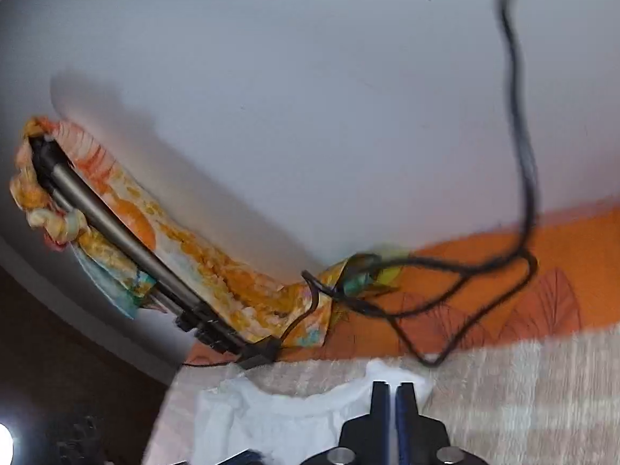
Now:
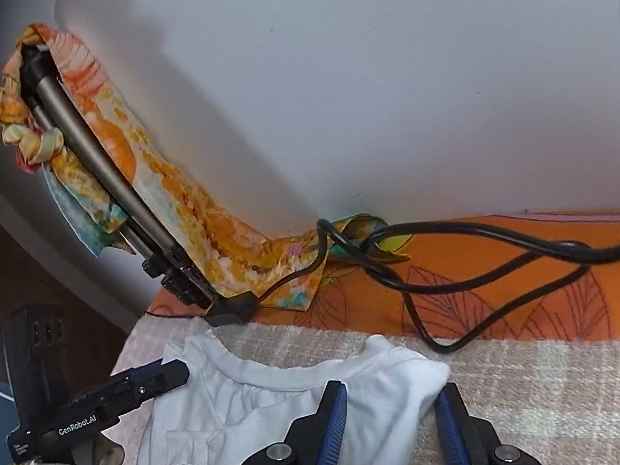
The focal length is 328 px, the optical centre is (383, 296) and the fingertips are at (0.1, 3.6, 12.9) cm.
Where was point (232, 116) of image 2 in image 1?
[231, 182]
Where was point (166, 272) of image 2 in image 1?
[198, 326]
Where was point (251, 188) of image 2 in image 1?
[261, 242]
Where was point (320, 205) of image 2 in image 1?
[322, 250]
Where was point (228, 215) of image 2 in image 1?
[245, 269]
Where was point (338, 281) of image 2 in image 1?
[346, 316]
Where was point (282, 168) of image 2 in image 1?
[283, 222]
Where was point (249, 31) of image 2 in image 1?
[226, 108]
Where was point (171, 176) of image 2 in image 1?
[188, 242]
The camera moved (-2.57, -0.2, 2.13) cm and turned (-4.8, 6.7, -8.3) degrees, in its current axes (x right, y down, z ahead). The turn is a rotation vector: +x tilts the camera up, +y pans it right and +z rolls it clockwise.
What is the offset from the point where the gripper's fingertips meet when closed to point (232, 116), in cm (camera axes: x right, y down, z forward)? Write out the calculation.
Match in image 1: (231, 182)
Lens distortion: too large to triangulate
Depth by eye ~ 16.6 cm
Right of the camera ~ -9.4 cm
Down from the camera ~ -11.2 cm
Offset = (right, down, depth) - fingertips = (-9.4, -11.2, 16.6) - (0.1, 3.6, 12.9) = (-9.5, -14.8, 3.7) cm
Is that point where the fingertips would close? no
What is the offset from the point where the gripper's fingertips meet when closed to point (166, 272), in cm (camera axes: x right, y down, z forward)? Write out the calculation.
Match in image 1: (198, 326)
Lens distortion: too large to triangulate
Depth by eye ~ 25.3 cm
Right of the camera ~ -19.9 cm
Down from the camera ~ -2.2 cm
Offset = (right, down, depth) - fingertips = (-19.9, -2.2, 25.3) - (0.1, 3.6, 12.9) = (-20.0, -5.8, 12.4) cm
Is that point where the fingertips would close? no
